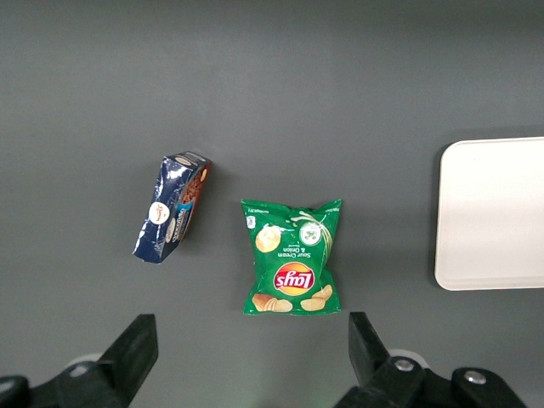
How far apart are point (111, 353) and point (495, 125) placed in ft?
2.020

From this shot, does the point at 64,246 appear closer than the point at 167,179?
No

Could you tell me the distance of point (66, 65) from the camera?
1.689 feet

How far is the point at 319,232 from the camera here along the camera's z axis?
1.686ft

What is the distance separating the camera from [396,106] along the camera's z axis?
524 mm

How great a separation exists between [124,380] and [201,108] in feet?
1.563

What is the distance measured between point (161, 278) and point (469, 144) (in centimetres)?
57.0

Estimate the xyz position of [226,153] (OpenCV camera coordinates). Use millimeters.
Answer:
(-79, -91, 544)

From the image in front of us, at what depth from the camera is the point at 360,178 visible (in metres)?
0.549

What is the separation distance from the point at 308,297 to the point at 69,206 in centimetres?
43.5

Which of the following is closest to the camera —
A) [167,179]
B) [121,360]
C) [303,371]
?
[121,360]

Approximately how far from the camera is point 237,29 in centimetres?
50.2

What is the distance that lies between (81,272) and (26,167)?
7.90 inches

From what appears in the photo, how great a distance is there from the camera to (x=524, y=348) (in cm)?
61.5

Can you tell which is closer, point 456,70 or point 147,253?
point 147,253

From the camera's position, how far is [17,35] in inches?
19.95

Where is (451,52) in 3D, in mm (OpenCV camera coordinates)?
(274, -242, 506)

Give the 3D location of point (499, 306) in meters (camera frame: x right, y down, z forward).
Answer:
(0.411, 0.179, 0.598)

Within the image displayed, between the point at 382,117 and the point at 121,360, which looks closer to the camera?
the point at 121,360

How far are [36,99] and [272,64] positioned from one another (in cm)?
38.3

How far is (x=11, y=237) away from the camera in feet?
1.890

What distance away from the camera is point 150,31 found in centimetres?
50.4

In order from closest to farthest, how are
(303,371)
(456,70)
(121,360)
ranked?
(121,360) → (456,70) → (303,371)
